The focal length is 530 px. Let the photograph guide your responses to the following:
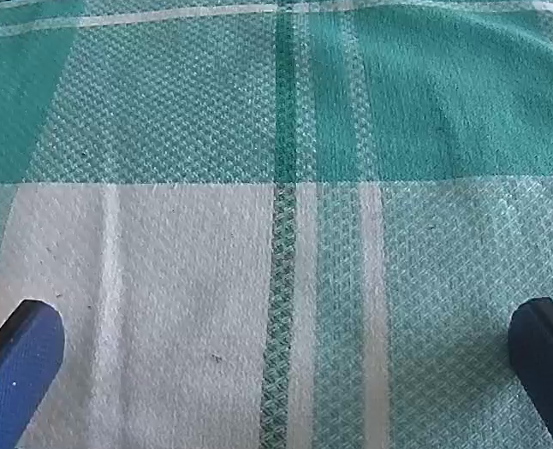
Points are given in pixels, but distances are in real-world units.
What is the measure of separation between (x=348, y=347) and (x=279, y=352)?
0.015 m

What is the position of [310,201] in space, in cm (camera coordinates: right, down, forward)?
(0.9, -0.6, 13.4)

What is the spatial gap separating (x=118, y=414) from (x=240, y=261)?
4.7 centimetres

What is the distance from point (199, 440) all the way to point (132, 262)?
48 millimetres

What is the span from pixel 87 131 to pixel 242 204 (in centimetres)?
5.7

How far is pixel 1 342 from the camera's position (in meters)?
0.093

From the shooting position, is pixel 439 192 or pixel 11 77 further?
pixel 11 77

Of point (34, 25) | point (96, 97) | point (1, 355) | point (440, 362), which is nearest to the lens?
point (1, 355)

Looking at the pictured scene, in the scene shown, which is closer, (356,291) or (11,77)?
(356,291)

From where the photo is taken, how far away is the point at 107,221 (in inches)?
5.34

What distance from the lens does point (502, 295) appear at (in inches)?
4.58

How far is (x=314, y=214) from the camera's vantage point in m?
0.132

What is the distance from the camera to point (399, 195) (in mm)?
132

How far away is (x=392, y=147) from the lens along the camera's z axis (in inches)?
5.51

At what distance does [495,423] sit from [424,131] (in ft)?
0.264

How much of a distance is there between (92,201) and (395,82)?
0.310ft

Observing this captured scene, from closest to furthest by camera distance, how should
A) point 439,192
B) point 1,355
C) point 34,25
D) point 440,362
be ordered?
point 1,355 < point 440,362 < point 439,192 < point 34,25

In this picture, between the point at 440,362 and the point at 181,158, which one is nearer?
the point at 440,362

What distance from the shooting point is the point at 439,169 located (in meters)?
0.135

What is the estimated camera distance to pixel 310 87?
15.3 centimetres

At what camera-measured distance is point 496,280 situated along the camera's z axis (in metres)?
0.118

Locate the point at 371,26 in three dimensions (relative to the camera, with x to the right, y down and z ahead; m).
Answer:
(0.032, -0.065, 0.164)

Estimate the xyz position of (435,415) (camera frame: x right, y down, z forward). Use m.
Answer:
(0.034, 0.042, 0.105)
